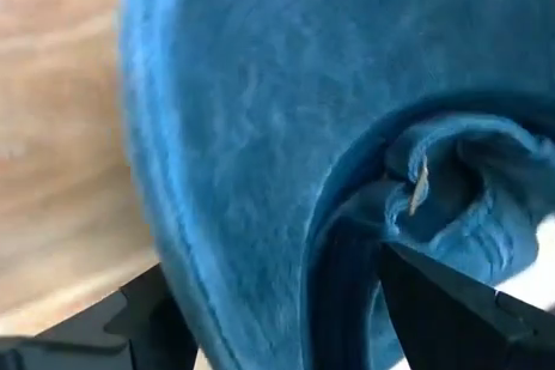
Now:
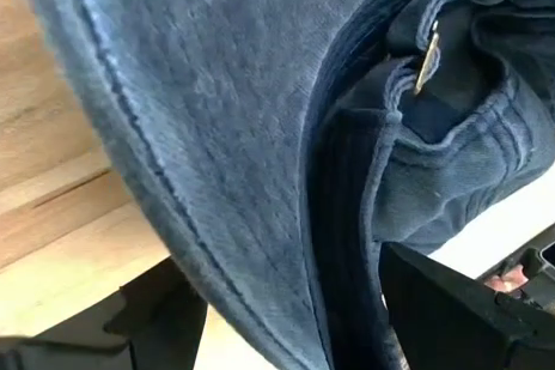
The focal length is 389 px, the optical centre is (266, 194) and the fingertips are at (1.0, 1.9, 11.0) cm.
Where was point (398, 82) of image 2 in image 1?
[395, 203]
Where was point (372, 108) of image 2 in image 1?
[374, 222]
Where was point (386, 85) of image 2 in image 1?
[386, 204]
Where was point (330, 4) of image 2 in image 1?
[334, 136]
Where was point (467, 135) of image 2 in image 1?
[452, 237]
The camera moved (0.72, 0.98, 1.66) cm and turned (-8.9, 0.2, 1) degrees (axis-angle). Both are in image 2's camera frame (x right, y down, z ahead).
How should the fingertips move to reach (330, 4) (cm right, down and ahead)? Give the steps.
Match in image 1: (334, 136)
Lens distortion: small
Without the rotation = (334, 136) rotated by (8.9, -0.2, -1) degrees = (333, 71)
Shift in y = 71 - 4 = 67 px
Pixels from centre = 71 - 194 = -123 px
Depth = (focal length * move down - pixels from centre * move ahead) / shift = (389 * 0.98 - (-123) * 1.66) / 67 = (381.22 - (-204.18)) / 67 = 585.4 / 67 = 8.7 cm
Right of the camera = (x - centre x) * depth / focal length = (330 - 266) * 8.7 / 389 = 1.4 cm
Down from the camera = (y - centre y) * depth / focal length = (4 - 194) * 8.7 / 389 = -4.2 cm
From the fingertips = (right, down, depth) - fingertips = (1.4, -4.2, 8.7) - (1.0, 1.9, 11.0) = (0.4, -6.1, -2.3) cm
Between the fingers? no
